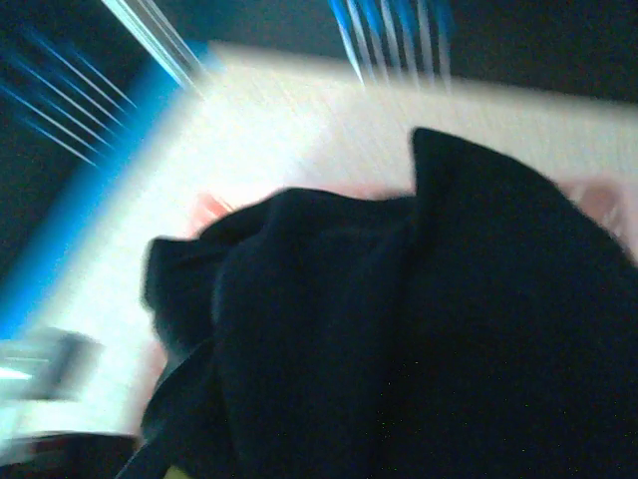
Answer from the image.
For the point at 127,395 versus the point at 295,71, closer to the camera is the point at 127,395.
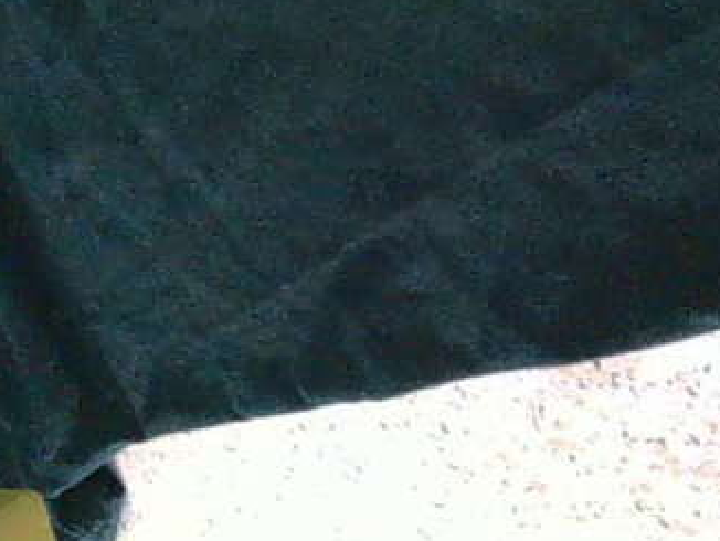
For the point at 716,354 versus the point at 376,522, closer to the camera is the point at 716,354.
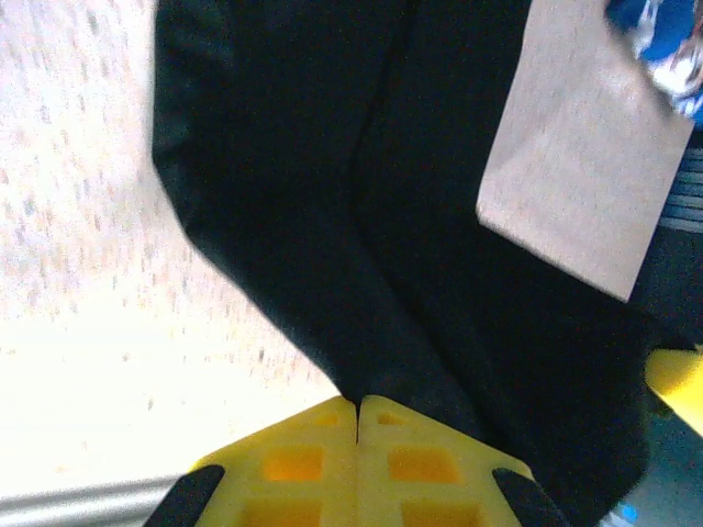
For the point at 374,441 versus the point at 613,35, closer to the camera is the point at 374,441.
